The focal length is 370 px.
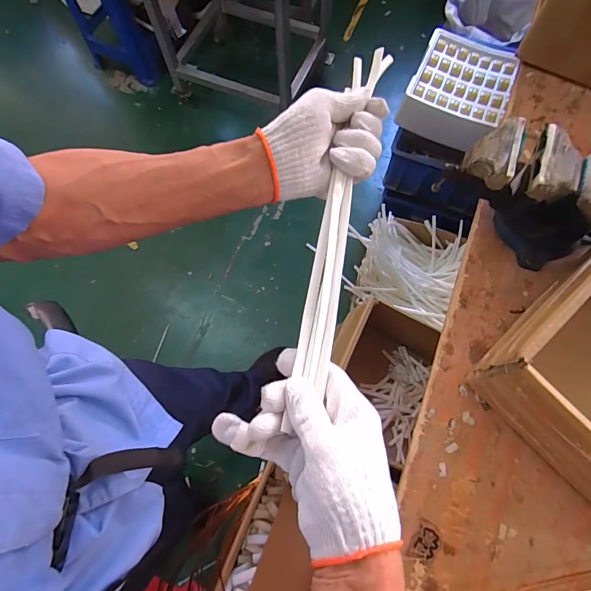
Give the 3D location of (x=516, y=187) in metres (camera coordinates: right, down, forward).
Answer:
(0.336, -0.164, 0.559)

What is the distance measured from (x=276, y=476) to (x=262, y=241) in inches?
34.93

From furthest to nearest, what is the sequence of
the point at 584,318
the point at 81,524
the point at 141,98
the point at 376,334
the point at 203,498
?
the point at 141,98
the point at 203,498
the point at 376,334
the point at 584,318
the point at 81,524

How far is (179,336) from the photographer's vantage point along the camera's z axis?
1.387 meters

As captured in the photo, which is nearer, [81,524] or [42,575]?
[42,575]

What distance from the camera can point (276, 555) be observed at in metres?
0.816

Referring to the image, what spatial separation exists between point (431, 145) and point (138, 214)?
1162mm

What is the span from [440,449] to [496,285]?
282 millimetres

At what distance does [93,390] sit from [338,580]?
0.349 m

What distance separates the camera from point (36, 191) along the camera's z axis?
11.77 inches

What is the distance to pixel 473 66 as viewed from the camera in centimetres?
114.0

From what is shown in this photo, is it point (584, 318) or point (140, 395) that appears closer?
point (140, 395)

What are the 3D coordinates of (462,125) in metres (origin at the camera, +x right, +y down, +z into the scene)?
(0.503, -0.512, 1.109)

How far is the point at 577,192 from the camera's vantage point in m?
0.521

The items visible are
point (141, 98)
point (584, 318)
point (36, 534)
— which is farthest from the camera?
point (141, 98)

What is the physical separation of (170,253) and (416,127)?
102.8cm

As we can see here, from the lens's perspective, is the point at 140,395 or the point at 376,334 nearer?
the point at 140,395

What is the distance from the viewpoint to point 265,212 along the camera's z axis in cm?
152.6

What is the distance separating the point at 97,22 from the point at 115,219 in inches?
73.47

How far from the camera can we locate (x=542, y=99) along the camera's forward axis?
0.728 metres

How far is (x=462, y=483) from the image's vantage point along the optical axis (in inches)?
20.79

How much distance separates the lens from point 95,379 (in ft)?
1.473

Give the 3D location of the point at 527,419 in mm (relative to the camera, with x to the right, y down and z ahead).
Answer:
(292, 156, 463)
